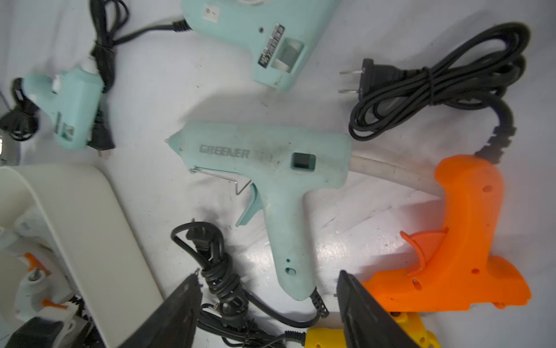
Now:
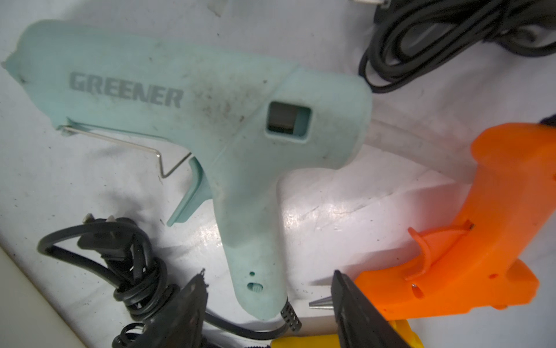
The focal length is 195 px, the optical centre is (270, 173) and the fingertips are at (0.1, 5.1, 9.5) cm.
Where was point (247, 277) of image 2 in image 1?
[285, 263]
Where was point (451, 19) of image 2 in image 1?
[405, 95]
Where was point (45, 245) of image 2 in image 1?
[173, 234]
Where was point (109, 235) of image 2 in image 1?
[202, 231]
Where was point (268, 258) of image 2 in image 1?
[298, 249]
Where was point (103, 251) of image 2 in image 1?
[197, 242]
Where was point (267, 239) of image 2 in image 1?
[297, 235]
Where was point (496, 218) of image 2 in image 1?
[460, 222]
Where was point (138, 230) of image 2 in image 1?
[218, 230]
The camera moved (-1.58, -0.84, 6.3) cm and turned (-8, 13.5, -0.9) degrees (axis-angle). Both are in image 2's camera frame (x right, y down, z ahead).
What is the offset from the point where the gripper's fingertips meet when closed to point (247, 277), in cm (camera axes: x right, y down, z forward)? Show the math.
Same point in image 1: (285, 263)
Lens distortion: small
With the camera's turn undone = (285, 263) rotated by (8, -13.5, 0.9) degrees = (238, 232)
Shift in y = 232 - 277 = -45 px
Pixels from centre = 232 - 173 = 59 px
Depth = (focal length * move down - pixels from centre * move ahead) / shift = (195 * (-0.84) - 59 * 6.3) / (-45) = (-163.8 - 371.7) / (-45) = -535.5 / (-45) = 11.9 cm
Right of the camera: about -1.4 cm
Down from the camera: about 5.9 cm
From the fingertips = (right, down, depth) - fingertips = (-1.4, 5.9, 11.9) - (0.1, 5.1, 9.5) = (-1.5, 0.8, 2.4) cm
If I closed now, would that point be between the fingertips? no
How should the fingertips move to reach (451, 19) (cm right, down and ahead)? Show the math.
Same point in image 1: (405, 95)
Lens distortion: small
With the camera's turn undone = (405, 95) rotated by (8, -13.5, 0.9) degrees = (353, 75)
Shift in x = 353 - 451 = -98 px
Pixels from centre = 353 - 270 = 83 px
Depth = (focal length * move right - pixels from centre * move ahead) / shift = (195 * (-1.58) - 83 * 6.3) / (-98) = (-308.1 - 522.9) / (-98) = -831 / (-98) = 8.5 cm
Right of the camera: about 7.9 cm
Down from the camera: about -6.3 cm
From the fingertips = (right, down, depth) - fingertips = (7.9, -6.3, 8.5) - (0.1, 5.1, 9.5) = (7.8, -11.4, -1.0) cm
If I closed now, would that point be between the fingertips? no
